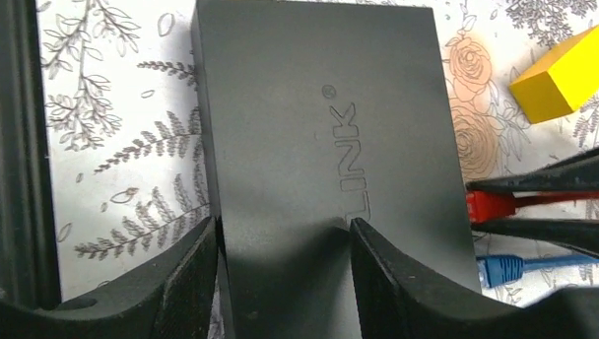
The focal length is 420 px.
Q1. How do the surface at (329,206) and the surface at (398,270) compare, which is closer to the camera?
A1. Should be the surface at (398,270).

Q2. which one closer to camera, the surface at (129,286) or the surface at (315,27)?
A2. The surface at (129,286) is the nearer one.

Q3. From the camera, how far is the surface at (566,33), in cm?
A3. I'd estimate 24.2 centimeters.

